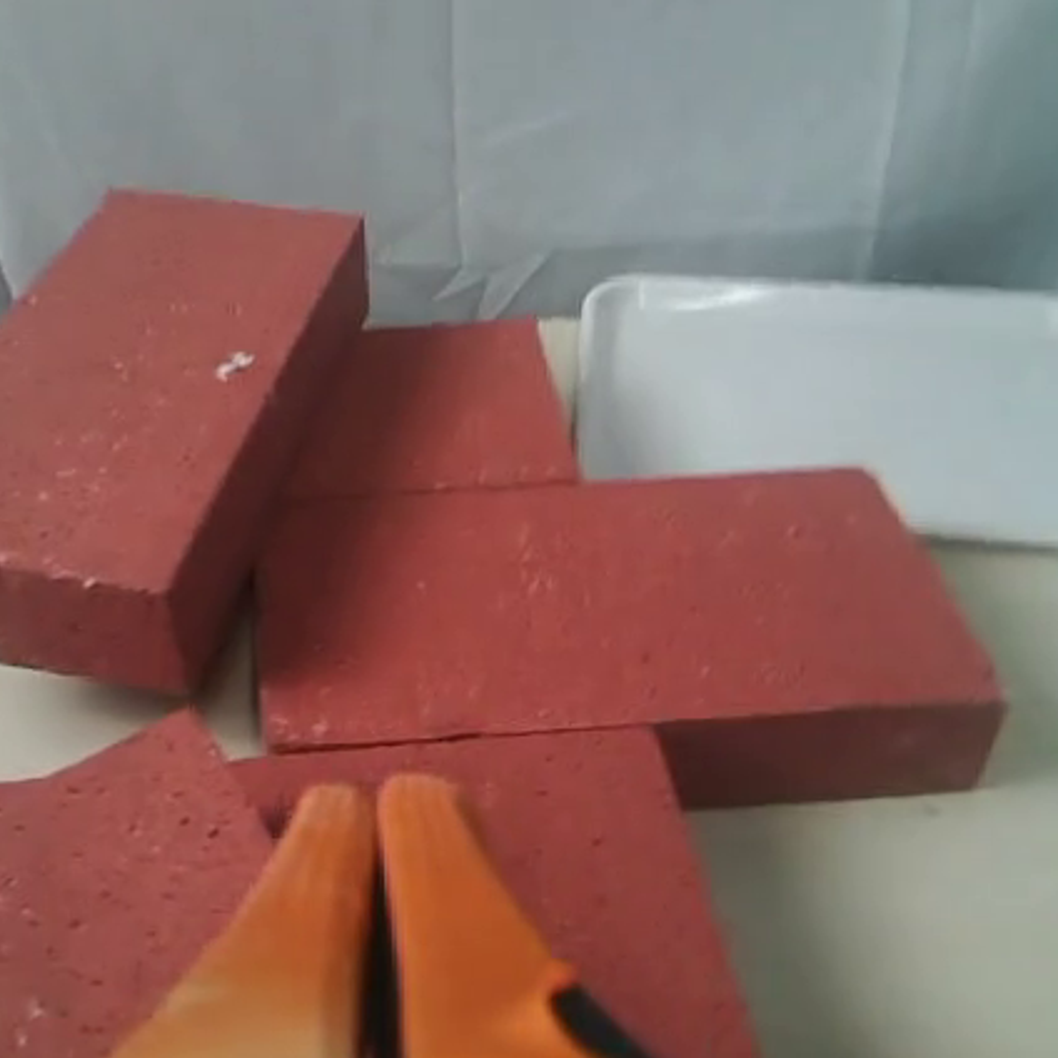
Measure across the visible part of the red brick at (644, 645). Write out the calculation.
True size: about 23.4 cm
Opposite edges: (261, 667), (966, 627)
Apparent size = sqrt((966 - 261)^2 + (667 - 627)^2) = 706 px
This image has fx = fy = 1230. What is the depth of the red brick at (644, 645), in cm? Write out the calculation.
Depth = focal length * true size / apparent size = 1230 * 23.4 / 706 = 40.8 cm
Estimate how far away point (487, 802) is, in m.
0.36
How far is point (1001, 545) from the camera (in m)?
0.51
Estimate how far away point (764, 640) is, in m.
0.41
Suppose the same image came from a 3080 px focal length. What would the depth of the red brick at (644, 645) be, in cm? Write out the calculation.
Depth = focal length * true size / apparent size = 3080 * 23.4 / 706 = 102.1 cm
